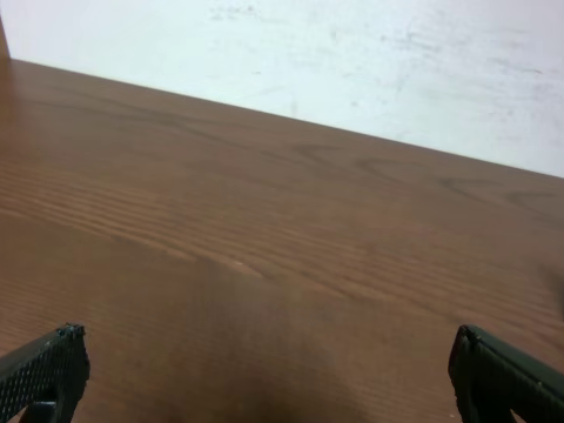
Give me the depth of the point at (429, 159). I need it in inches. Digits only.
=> 22.6
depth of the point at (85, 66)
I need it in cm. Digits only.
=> 62.2
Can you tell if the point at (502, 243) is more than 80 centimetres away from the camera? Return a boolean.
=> false
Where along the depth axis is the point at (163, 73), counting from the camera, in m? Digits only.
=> 0.607
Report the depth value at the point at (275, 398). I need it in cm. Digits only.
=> 24.7
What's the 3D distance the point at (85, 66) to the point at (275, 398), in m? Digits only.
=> 0.618
